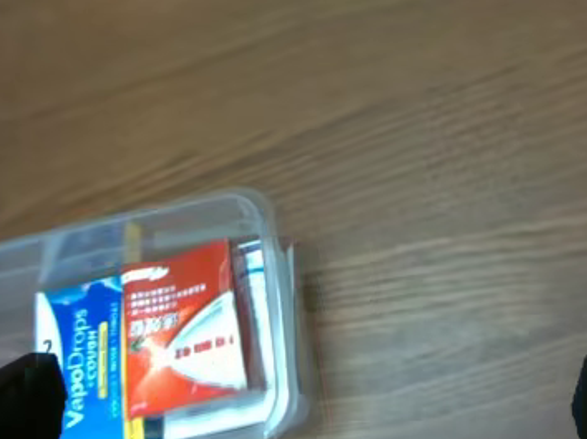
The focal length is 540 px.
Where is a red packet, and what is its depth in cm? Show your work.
Location: (186, 370)
Edges: (169, 259), (188, 405)
Apparent size = √((188 − 169)² + (405 − 259)²) = 147 px
Real size ≈ 8.5 cm
Depth = focal length × real size / apparent size = 540 × 8.5 / 147 = 31.2 cm
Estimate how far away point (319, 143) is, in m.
0.425
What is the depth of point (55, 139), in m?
0.494
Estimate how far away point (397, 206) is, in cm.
38.7
